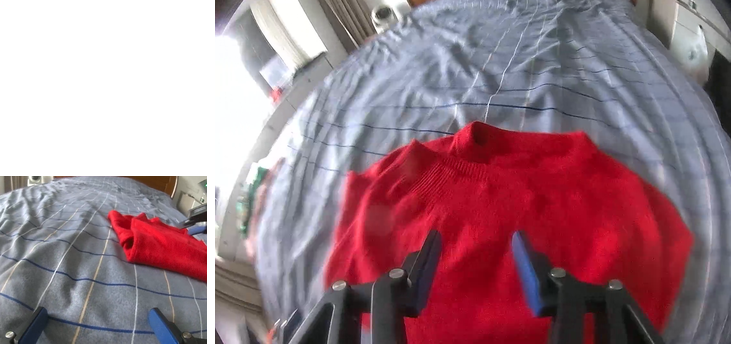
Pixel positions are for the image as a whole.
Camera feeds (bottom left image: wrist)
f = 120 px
**Question:** Pick the farther one: pixel <112, 218> or pixel <8, 256>.
**Answer:** Pixel <112, 218>.

**Question:** i need the depth for pixel <3, 314>
**Answer:** Around 7.6 centimeters.

**Question:** The red knitted sweater seen at <168, 249> is less than 11 centimeters from camera, true?
**Answer:** No.

**Question:** Report the depth value at the bedside cabinet seen at <188, 199>.
**Answer:** Around 126.1 centimeters.

